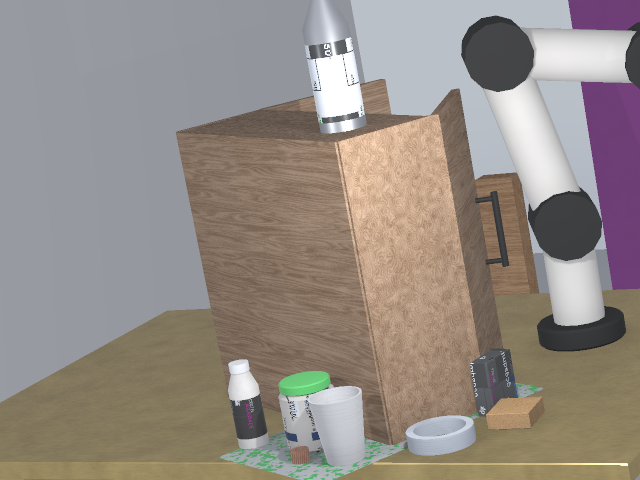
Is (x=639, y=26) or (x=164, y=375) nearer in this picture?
(x=639, y=26)

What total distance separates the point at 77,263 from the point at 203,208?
3.119 metres

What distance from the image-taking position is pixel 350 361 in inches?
107.25

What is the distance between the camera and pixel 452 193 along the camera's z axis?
8.884 ft

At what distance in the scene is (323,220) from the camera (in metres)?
2.683

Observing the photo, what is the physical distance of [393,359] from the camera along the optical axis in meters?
2.679

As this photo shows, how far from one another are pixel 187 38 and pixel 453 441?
422.9 cm

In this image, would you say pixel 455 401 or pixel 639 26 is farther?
pixel 639 26

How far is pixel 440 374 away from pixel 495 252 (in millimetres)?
2699

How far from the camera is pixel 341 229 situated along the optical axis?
2.648 meters

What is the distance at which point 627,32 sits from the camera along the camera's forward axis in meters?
2.945

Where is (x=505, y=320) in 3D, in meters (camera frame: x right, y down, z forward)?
(0.320, 0.139, 3.241)

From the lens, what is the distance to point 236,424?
2798 millimetres

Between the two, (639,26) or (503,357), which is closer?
(503,357)

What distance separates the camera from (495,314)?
2.957m

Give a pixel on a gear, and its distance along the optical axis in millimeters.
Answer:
(300, 455), 2680 millimeters

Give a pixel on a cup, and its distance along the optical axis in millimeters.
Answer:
(339, 423), 2622 millimeters

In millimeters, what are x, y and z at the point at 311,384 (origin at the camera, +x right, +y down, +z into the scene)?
(-12, 207, 2698)

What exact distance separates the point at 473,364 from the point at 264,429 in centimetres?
33.0
